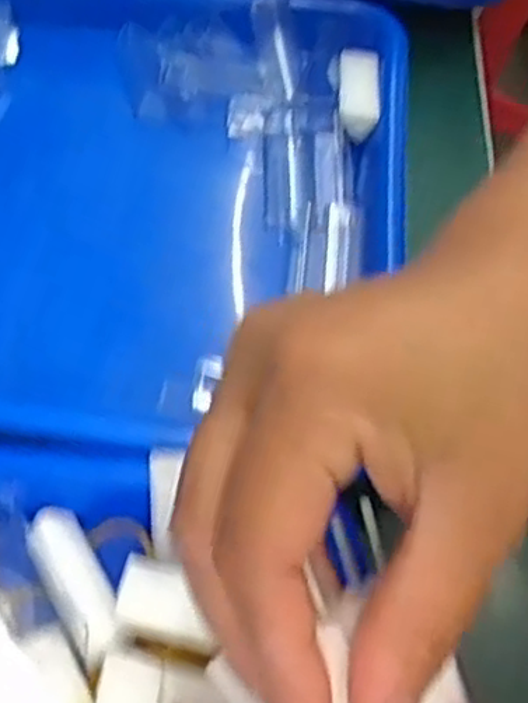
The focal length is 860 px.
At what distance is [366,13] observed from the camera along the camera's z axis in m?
0.42

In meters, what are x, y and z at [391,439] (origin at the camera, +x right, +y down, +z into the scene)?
(0.026, 0.017, 0.189)

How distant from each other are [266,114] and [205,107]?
0.03 metres

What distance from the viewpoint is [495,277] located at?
0.723 ft

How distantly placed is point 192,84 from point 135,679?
0.851ft

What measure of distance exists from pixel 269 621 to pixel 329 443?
0.122 feet

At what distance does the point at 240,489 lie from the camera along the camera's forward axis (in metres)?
0.19

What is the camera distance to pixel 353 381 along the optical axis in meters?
0.19

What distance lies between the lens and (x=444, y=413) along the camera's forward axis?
7.59 inches

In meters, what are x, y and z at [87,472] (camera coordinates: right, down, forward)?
(-0.062, 0.041, 0.309)

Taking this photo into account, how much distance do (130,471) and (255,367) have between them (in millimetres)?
125

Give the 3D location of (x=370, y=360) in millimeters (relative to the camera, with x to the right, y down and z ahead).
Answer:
(22, 1, 188)

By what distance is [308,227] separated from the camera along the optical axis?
1.283 feet

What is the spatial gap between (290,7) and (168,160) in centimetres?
10.2

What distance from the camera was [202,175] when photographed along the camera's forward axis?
41.5 centimetres

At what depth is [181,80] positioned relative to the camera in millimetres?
406

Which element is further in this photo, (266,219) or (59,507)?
(266,219)

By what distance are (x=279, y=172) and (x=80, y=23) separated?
134 millimetres

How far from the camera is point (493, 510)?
0.638 feet
